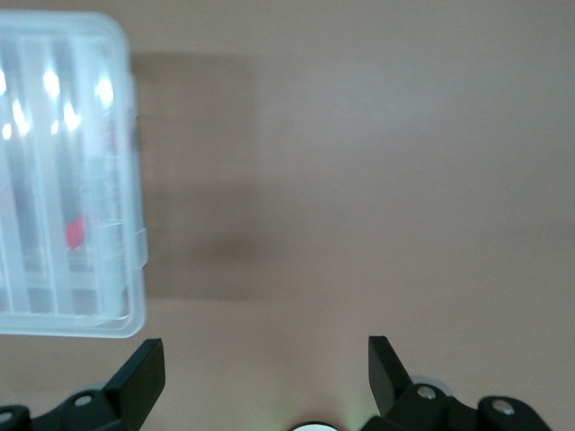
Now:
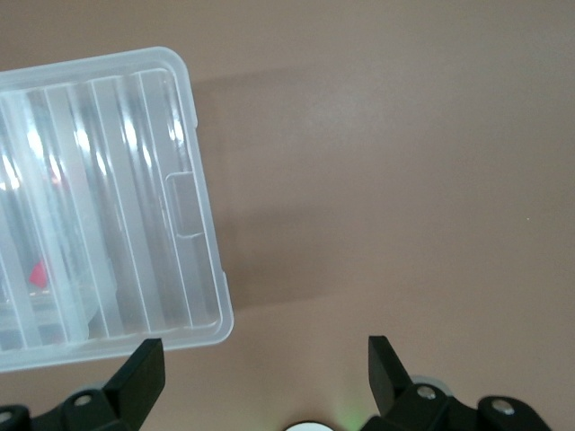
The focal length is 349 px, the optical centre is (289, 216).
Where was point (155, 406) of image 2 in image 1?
[170, 380]
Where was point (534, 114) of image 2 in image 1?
out of view
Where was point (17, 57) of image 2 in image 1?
out of view
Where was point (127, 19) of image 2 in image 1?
out of view
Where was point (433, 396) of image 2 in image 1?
on the gripper
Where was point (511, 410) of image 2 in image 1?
on the gripper
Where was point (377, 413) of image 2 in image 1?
on the gripper
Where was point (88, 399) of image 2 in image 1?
on the gripper
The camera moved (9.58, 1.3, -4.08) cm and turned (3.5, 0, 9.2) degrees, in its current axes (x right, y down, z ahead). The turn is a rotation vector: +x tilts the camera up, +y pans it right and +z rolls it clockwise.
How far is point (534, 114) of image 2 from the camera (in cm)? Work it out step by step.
Same point in image 1: out of view, so can't triangulate
Depth ≈ 60.3 cm
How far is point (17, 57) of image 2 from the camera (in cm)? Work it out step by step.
Same point in image 1: out of view, so can't triangulate
Depth ≈ 58.8 cm
